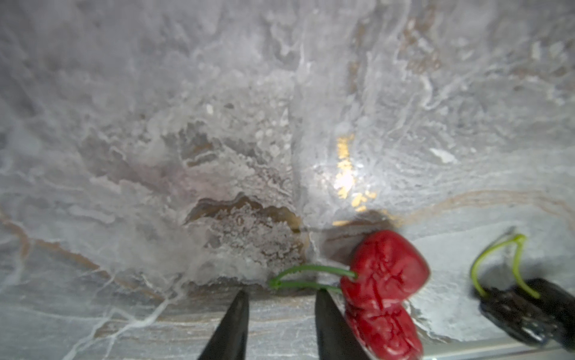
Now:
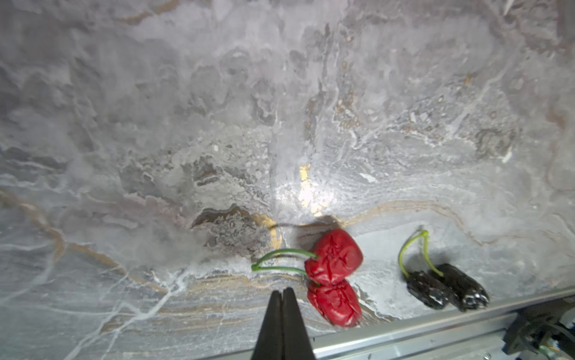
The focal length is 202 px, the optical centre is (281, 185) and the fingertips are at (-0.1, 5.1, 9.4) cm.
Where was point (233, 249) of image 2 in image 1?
[242, 252]
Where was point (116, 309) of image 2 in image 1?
[107, 315]
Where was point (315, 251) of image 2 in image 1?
[354, 266]
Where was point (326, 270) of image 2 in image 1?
[373, 294]
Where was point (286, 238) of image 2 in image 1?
[314, 240]
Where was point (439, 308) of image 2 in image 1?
[534, 345]
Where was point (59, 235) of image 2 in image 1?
[21, 230]
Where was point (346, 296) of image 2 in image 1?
[401, 327]
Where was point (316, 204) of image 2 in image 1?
[359, 194]
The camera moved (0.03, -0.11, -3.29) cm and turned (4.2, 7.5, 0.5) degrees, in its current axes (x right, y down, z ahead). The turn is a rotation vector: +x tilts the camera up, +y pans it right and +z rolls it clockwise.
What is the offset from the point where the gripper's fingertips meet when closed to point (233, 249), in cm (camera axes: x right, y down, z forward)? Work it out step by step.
Match in image 1: (242, 252)
Lens distortion: small
Corrected for the turn = (242, 252) rotated by (-4.2, -7.5, -0.5) degrees = (213, 272)
Shift in y = 272 - 249 = 23 px
Pixels from centre = 272 - 185 = 87 px
Depth = (focal length * move down - pixels from centre * move ahead) / shift = (202 * (-0.11) - 87 * (-3.29)) / 23 = (-22.22 - (-286.23)) / 23 = 264.01 / 23 = 11.5 cm
Right of the camera ~ -2.8 cm
Down from the camera ~ 3.4 cm
From the fingertips = (right, down, depth) - fingertips = (-2.8, 3.4, 11.5) - (-0.1, 5.1, 9.4) = (-2.7, -1.7, 2.1) cm
Between the fingers? no
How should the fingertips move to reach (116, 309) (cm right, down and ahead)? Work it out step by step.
Match in image 1: (107, 315)
Lens distortion: small
Corrected for the turn = (107, 315) rotated by (-4.2, -7.5, -0.5) degrees = (43, 360)
Shift in x = 43 - 116 = -73 px
Pixels from centre = 43 - 281 = -238 px
Depth = (focal length * move right - pixels from centre * move ahead) / shift = (202 * 0.03 - (-238) * (-3.29)) / (-73) = (6.06 - 783.02) / (-73) = -776.96 / (-73) = 10.6 cm
Right of the camera ~ -8.7 cm
Down from the camera ~ 6.1 cm
From the fingertips = (right, down, depth) - fingertips = (-8.7, 6.1, 10.6) - (-0.1, 5.1, 9.4) = (-8.6, 1.0, 1.2) cm
Between the fingers? no
